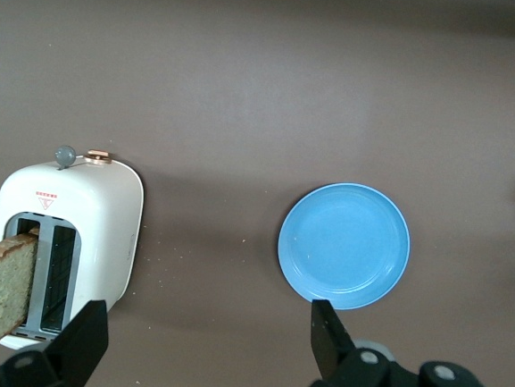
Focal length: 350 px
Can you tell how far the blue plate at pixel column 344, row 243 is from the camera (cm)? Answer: Roughly 53.9 cm.
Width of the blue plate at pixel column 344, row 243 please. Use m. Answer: My estimate is 0.200 m.
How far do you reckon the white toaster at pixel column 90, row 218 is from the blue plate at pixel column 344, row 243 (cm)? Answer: Somewhere around 37.3 cm.
